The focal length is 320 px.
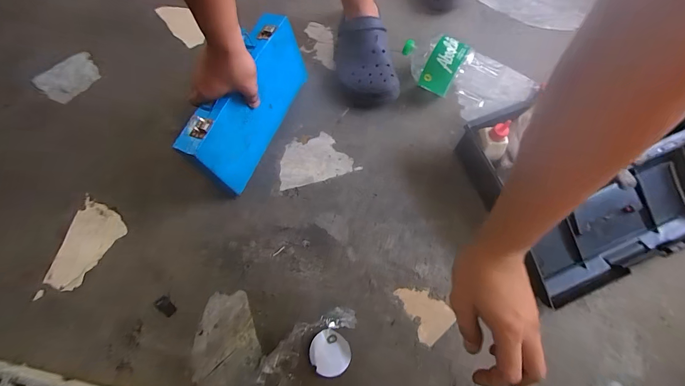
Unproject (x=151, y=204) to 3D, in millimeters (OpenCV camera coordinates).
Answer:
(-375, 23, 627)

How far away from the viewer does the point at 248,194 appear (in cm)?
61.0

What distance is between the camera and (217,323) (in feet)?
1.77

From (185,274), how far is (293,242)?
0.20m

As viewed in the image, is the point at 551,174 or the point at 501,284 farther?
the point at 501,284

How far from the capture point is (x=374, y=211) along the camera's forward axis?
60.0cm

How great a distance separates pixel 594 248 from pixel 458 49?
0.44 m

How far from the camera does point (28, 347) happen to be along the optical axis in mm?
520

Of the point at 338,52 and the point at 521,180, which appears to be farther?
the point at 338,52

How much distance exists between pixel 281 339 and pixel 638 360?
583mm

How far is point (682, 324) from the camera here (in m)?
0.54

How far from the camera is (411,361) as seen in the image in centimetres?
52.0

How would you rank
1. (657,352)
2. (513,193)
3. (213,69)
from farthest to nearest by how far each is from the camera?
(657,352) → (213,69) → (513,193)

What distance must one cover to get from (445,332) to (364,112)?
43.7 centimetres

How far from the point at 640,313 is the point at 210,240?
0.76m

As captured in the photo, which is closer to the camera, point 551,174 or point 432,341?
point 551,174

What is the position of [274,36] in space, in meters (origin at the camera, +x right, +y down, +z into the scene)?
(-0.118, -0.271, 0.551)

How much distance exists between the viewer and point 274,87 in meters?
0.59

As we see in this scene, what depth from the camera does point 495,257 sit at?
32.3 cm

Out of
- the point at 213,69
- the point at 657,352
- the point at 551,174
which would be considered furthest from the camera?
the point at 657,352

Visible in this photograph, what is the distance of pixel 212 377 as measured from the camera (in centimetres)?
51.0

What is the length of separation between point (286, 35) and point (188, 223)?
1.267ft

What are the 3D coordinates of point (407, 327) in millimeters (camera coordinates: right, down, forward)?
(109, 225, 535)
